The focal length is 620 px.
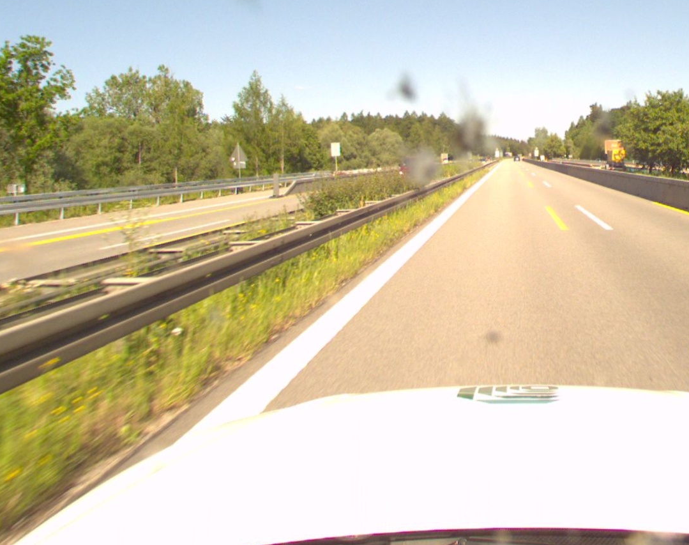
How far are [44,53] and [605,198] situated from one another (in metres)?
25.7

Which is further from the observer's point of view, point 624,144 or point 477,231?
point 624,144

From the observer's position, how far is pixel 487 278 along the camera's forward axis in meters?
7.77

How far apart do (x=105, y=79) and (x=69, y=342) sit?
89.6 m

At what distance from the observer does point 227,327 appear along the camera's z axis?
5358 millimetres

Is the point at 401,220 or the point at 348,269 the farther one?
the point at 401,220

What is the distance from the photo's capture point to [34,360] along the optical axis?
12.6 ft

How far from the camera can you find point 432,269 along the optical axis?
854 centimetres

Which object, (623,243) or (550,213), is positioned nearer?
(623,243)

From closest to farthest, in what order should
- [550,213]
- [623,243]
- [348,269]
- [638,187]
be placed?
[348,269] → [623,243] → [550,213] → [638,187]

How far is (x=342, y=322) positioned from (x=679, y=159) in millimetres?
39463

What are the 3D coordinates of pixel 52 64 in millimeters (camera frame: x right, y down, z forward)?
(-13198, -9819, 32019)

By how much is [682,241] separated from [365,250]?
5343 mm

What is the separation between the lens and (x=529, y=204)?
18264mm

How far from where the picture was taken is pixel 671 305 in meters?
5.74

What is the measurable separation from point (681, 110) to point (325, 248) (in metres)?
41.3

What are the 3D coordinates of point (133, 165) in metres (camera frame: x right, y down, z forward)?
(-20.05, -10.97, 68.04)

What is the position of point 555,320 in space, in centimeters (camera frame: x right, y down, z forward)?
(194, 47, 556)

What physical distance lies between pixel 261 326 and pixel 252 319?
39cm

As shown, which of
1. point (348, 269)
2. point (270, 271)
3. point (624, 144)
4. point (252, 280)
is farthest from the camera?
point (624, 144)

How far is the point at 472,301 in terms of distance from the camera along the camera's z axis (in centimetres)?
650

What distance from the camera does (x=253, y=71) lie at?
61133mm

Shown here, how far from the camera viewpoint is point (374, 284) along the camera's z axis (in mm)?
8150
